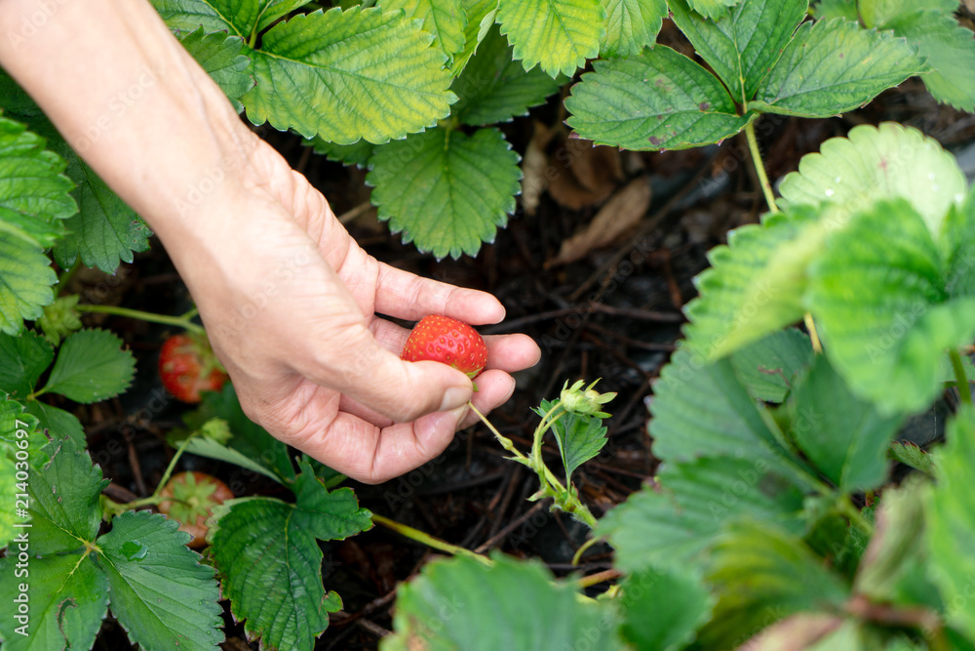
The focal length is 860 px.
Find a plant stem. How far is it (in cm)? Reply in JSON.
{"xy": [144, 316], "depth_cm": 37.7}
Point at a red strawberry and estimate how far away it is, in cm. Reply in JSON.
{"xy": [447, 345], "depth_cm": 29.0}
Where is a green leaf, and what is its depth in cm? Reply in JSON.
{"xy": [348, 77], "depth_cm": 32.0}
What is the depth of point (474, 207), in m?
0.36
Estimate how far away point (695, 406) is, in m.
0.21
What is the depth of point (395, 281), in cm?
33.2
